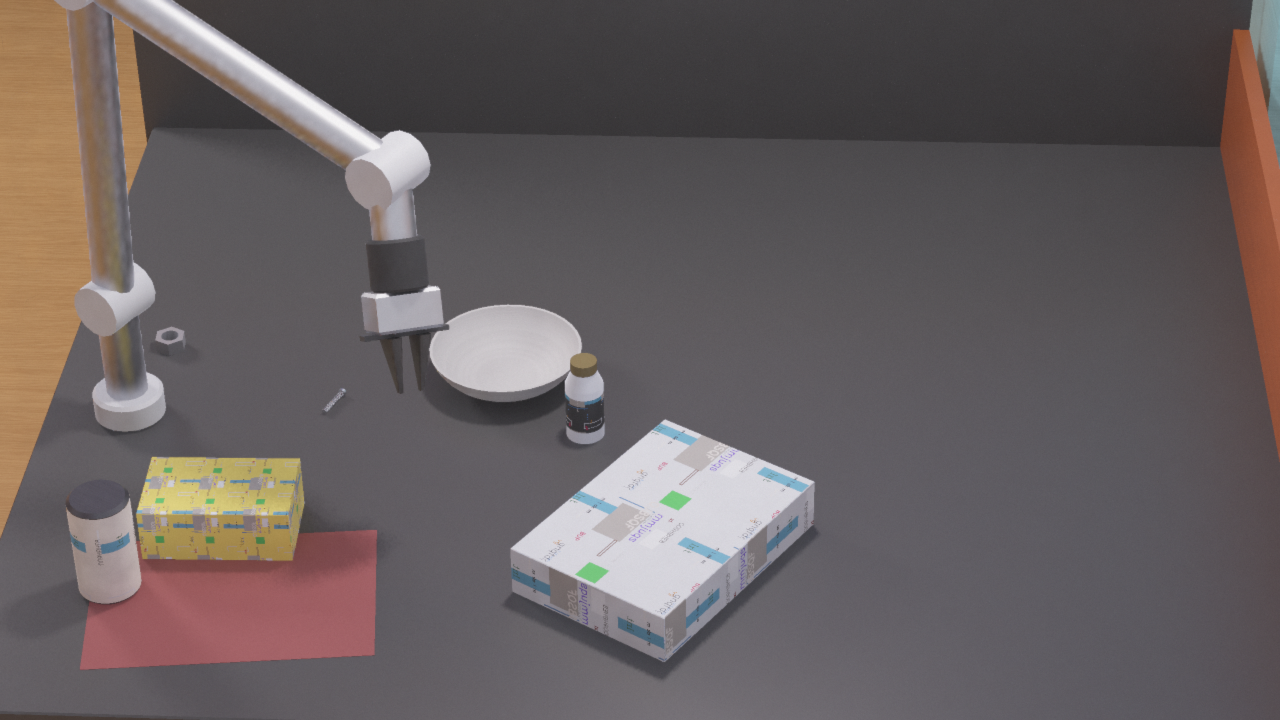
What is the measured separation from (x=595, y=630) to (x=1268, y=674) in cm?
69.1

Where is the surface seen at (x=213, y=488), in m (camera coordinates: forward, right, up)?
(3.236, -0.459, -0.138)

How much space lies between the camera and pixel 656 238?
3.745m

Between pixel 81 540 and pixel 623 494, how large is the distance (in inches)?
22.57

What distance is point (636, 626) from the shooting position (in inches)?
121.57

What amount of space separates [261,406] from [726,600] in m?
0.642

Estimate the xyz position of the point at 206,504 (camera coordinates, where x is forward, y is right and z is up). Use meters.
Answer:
(3.214, -0.463, -0.154)

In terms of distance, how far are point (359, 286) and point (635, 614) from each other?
0.762 m

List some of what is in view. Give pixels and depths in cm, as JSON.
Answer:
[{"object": "nut", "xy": [170, 341], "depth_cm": 354.6}, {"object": "box", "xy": [221, 508], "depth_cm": 320.7}]

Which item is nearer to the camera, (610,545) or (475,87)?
(610,545)

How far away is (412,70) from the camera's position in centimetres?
390.9

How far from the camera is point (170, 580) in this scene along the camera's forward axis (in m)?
3.209

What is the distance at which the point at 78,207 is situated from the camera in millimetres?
5037

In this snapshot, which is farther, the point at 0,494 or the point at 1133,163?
the point at 0,494

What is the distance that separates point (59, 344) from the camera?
4709 mm

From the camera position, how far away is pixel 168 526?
321.1 centimetres

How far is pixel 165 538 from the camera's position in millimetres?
3221

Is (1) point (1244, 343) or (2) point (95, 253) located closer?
(2) point (95, 253)
